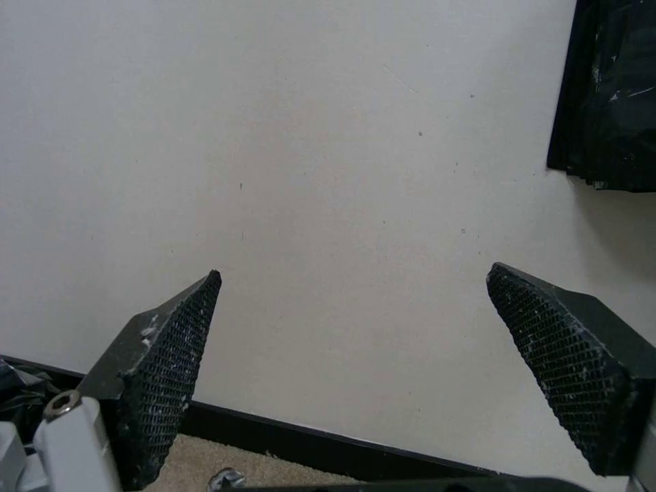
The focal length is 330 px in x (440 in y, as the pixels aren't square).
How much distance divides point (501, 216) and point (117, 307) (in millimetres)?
617

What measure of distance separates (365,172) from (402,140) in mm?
58

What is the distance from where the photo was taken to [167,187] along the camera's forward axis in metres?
0.521

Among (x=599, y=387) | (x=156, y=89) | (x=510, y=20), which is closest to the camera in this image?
(x=599, y=387)

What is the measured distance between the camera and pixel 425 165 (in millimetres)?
452

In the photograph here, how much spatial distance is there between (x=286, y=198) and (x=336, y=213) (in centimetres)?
7.6

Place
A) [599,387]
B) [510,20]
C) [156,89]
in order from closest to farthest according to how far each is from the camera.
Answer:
[599,387]
[510,20]
[156,89]

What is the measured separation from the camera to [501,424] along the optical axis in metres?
0.489

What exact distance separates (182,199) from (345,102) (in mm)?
274

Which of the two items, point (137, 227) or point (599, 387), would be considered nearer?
point (599, 387)

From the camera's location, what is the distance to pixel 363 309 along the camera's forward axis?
497 mm

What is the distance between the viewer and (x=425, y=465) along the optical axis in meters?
0.504

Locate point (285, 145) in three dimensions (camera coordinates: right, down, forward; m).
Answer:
(-0.060, -0.111, 0.480)

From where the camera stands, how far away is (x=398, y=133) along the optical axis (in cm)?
45.2

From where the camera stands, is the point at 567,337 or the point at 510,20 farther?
the point at 510,20

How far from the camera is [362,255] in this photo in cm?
48.5

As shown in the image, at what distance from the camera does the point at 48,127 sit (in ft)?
1.768

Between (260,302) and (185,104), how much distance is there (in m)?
0.250

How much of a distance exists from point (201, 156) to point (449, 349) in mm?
428

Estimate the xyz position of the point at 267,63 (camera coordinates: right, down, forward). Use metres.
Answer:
(-0.084, -0.195, 0.467)

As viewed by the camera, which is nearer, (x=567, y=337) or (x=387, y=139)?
(x=567, y=337)

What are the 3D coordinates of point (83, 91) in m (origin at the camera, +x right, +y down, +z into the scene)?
(-0.385, -0.186, 0.519)

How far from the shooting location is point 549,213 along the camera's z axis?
0.434 meters
